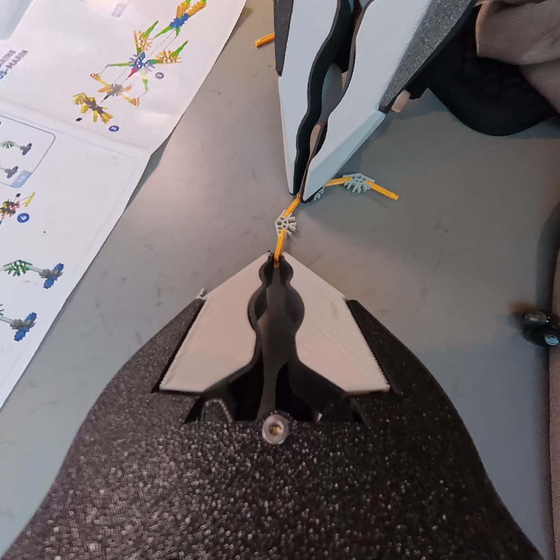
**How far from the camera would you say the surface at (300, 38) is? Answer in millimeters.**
approx. 119 millimeters

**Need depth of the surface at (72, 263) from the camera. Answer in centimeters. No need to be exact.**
approx. 15 centimeters

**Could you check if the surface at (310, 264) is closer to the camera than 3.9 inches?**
no

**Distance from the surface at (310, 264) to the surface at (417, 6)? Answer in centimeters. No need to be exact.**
approx. 13 centimeters

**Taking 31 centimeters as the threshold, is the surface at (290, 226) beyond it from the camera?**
no

